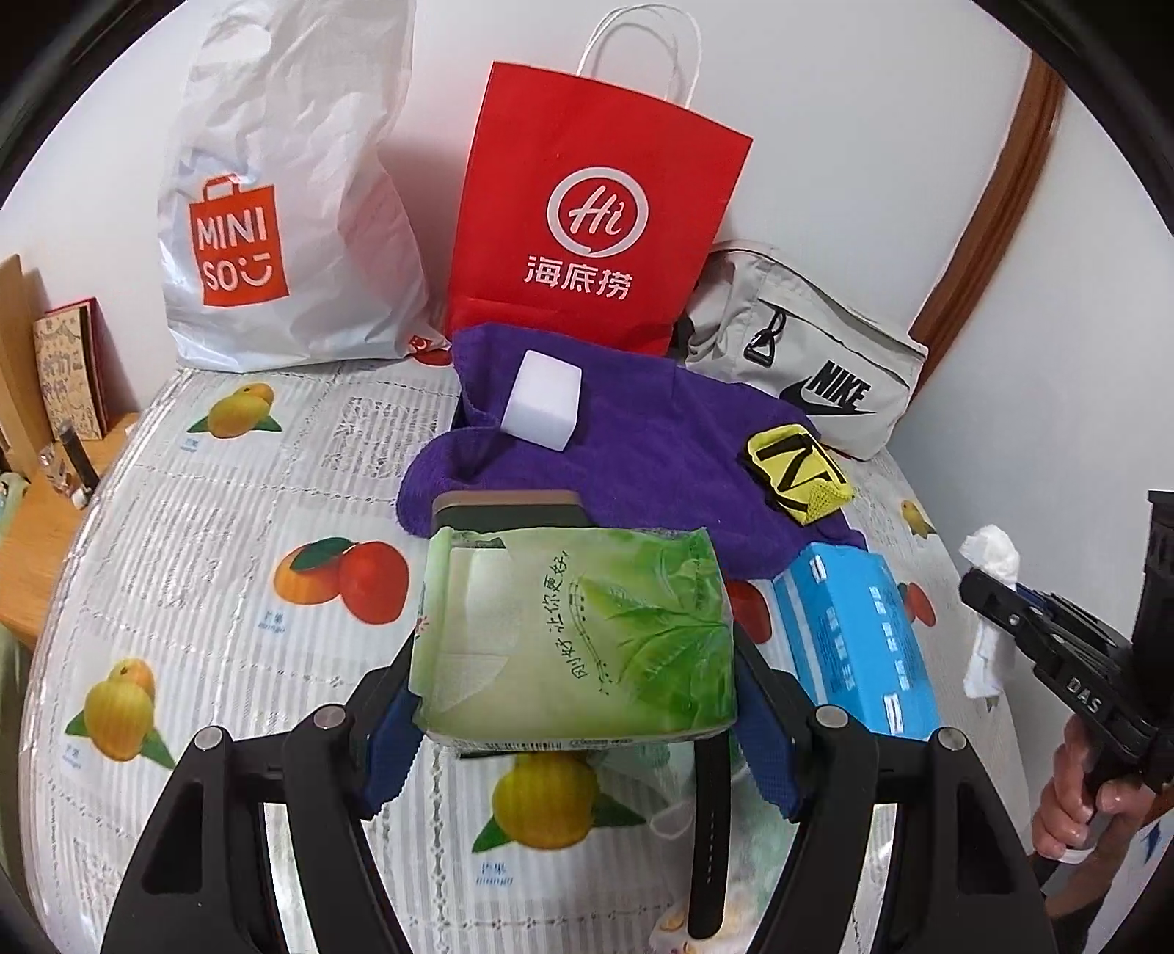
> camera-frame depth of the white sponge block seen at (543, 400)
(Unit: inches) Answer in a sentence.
The estimated depth of the white sponge block seen at (543, 400) from the camera is 12.7 inches.
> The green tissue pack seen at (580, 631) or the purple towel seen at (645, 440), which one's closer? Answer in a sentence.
Looking at the purple towel seen at (645, 440) and the green tissue pack seen at (580, 631), what sits nearer the lens is the green tissue pack.
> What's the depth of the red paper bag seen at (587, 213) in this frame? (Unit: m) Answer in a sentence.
The camera is separated from the red paper bag seen at (587, 213) by 0.318 meters.
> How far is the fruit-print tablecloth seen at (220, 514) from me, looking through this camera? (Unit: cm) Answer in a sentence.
The depth of the fruit-print tablecloth seen at (220, 514) is 22.5 centimeters.
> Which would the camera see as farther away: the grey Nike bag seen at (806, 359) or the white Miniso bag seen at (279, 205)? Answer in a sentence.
Between the grey Nike bag seen at (806, 359) and the white Miniso bag seen at (279, 205), the more distant from the lens is the grey Nike bag.
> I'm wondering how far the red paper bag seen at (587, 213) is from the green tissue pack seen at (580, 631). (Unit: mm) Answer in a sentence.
Taking depth into account, the green tissue pack seen at (580, 631) and the red paper bag seen at (587, 213) are 352 millimeters apart.
